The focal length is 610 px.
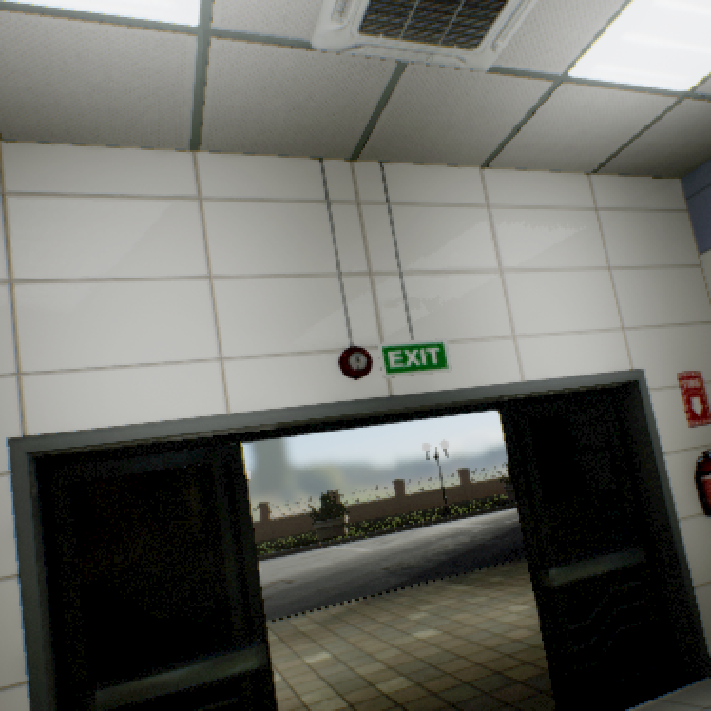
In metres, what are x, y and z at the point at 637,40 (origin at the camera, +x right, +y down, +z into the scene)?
(1.58, -1.73, 3.37)

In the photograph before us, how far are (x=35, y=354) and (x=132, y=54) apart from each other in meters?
1.56

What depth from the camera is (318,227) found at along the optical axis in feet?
13.2

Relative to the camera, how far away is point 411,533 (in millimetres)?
21642

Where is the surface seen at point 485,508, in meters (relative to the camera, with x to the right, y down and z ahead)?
(5.63, 6.59, 25.10)

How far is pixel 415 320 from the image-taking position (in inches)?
160

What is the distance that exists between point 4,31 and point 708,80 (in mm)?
3853

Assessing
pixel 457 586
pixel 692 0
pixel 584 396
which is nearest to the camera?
pixel 692 0

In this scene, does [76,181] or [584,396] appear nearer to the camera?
[76,181]

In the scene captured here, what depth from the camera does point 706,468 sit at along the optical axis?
167 inches

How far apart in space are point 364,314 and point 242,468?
122 cm

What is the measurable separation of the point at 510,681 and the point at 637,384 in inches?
102

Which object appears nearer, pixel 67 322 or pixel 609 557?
pixel 67 322

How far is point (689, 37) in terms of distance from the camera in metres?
3.38

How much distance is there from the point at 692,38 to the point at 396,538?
18834 millimetres

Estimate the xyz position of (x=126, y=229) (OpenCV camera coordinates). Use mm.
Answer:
(-1275, -698, 3680)

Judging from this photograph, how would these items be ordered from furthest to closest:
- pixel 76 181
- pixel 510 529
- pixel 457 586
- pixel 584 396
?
pixel 510 529 → pixel 457 586 → pixel 584 396 → pixel 76 181

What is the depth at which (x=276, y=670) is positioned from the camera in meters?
6.41

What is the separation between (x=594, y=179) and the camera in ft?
15.9

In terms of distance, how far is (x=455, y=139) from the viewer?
13.5 ft

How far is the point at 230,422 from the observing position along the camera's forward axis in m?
3.51

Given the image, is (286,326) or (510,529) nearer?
(286,326)

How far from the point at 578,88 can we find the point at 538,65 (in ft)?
1.34
